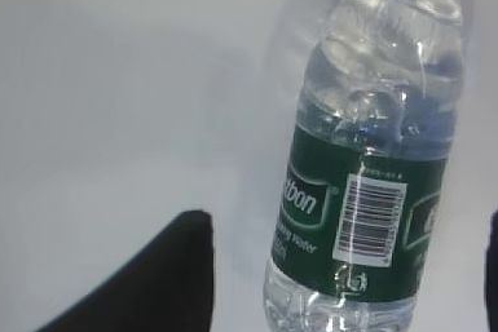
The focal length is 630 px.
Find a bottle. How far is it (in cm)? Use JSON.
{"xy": [383, 75], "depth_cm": 22.0}
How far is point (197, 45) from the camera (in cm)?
28.5
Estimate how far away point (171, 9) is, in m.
0.285
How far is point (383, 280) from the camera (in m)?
0.226
